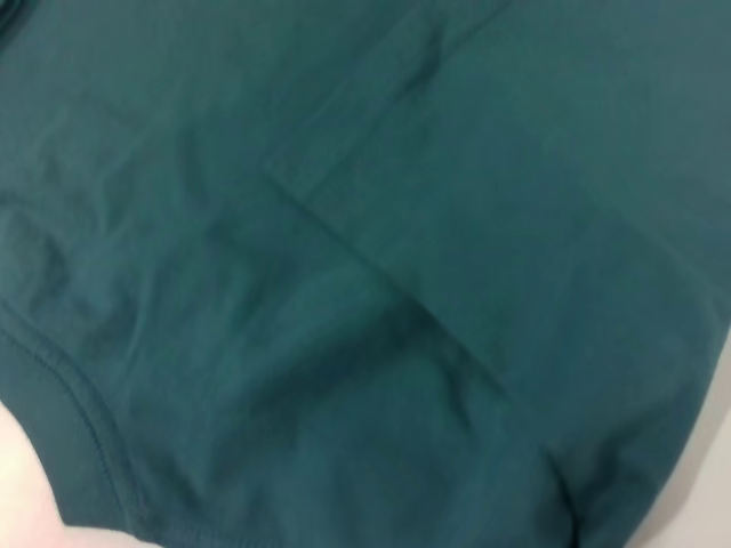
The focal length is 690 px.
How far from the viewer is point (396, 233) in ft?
0.78

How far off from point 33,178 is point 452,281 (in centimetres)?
17.3

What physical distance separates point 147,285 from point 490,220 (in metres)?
0.12

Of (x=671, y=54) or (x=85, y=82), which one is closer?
(x=671, y=54)

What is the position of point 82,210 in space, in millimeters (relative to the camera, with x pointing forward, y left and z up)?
(266, 111, 25)

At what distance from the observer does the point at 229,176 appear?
259 millimetres

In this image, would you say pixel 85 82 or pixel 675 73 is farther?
pixel 85 82

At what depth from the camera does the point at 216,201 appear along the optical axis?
256mm

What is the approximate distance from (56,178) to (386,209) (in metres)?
0.13

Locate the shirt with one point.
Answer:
(343, 285)

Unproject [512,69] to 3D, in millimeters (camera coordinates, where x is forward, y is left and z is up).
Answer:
(247, -49, 73)

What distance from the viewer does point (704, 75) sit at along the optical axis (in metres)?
0.23

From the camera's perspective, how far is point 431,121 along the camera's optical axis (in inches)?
9.80

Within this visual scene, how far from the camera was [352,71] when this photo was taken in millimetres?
259

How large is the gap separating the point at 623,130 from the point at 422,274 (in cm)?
8.1

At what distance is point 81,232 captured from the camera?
0.865 feet

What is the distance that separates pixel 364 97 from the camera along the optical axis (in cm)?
25.5
